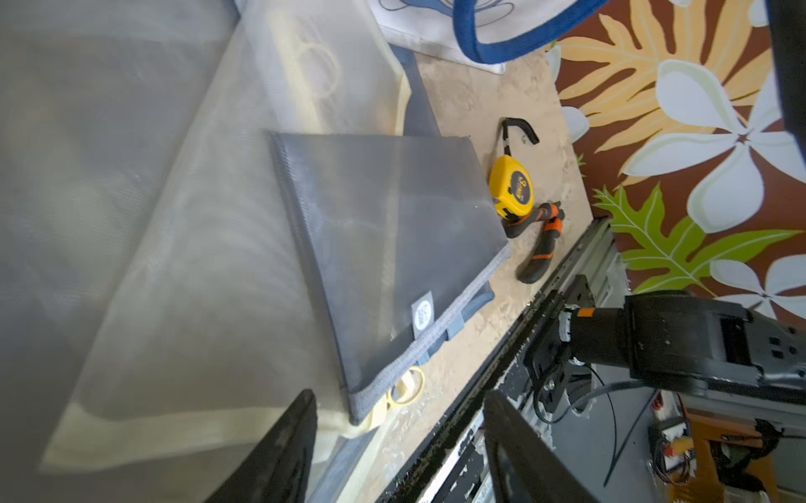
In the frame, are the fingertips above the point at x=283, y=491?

Yes.

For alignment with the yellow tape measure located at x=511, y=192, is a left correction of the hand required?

no

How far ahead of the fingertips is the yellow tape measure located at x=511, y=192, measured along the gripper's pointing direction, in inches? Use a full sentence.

For the fingertips to be even with the yellow tape measure located at x=511, y=192, the arm must advance 8.8 inches.

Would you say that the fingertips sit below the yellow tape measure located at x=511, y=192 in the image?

Yes.

